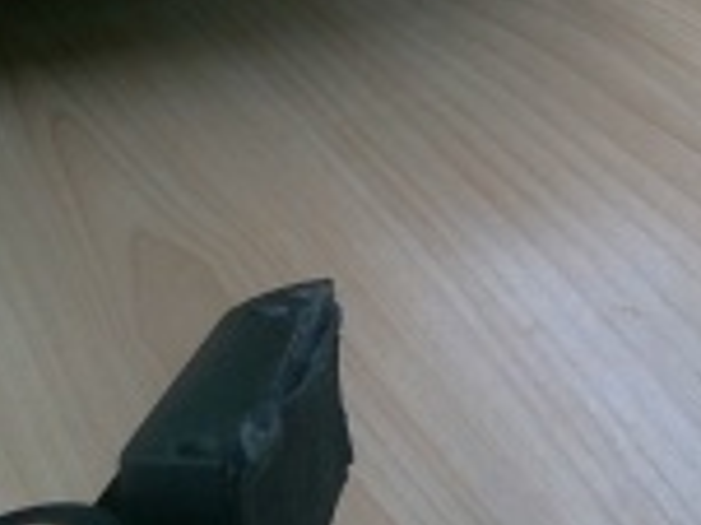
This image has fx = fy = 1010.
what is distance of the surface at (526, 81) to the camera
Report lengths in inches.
10.5 inches
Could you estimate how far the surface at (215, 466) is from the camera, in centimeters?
7.1 centimeters
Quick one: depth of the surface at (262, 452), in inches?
3.0 inches
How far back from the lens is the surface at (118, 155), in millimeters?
297 millimeters
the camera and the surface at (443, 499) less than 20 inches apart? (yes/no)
yes
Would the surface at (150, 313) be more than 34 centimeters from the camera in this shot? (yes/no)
no
